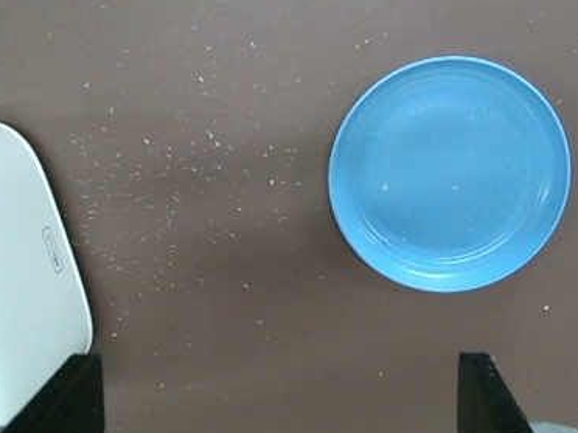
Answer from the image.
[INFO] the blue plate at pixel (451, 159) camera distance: 19.9in.
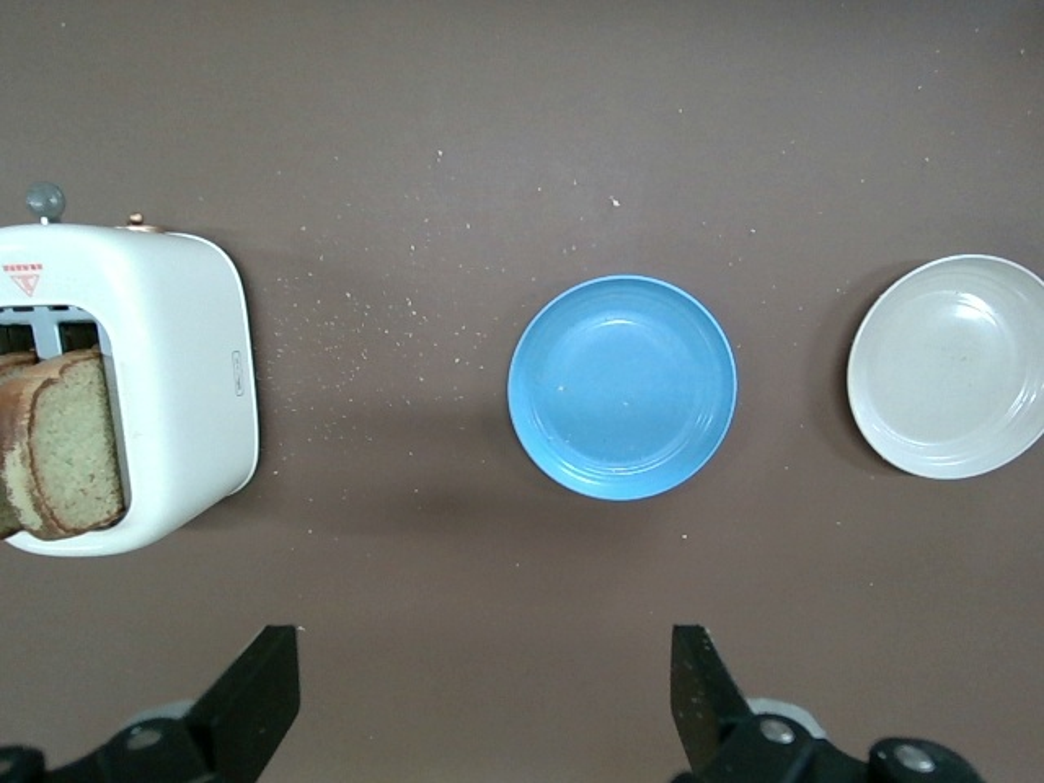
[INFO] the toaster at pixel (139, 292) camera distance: 15.9in.
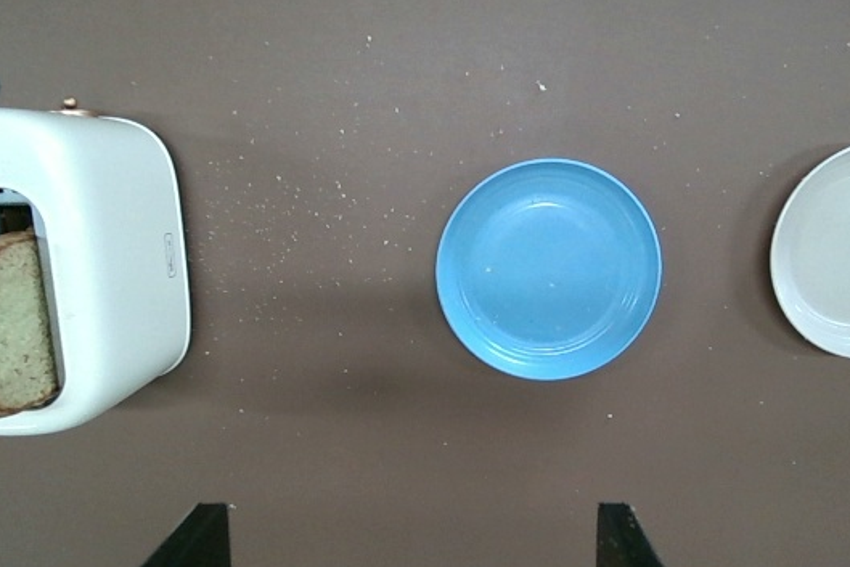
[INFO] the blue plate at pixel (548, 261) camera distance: 22.2in.
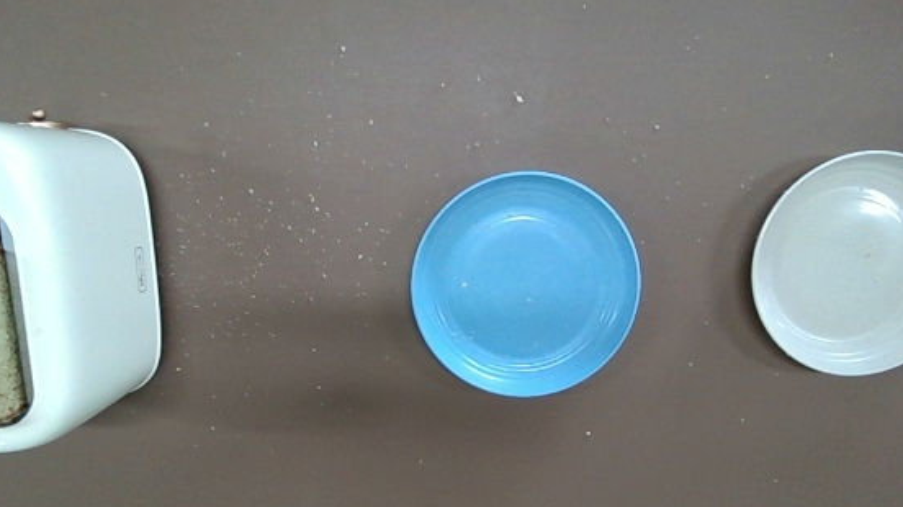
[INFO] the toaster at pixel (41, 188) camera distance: 15.9in.
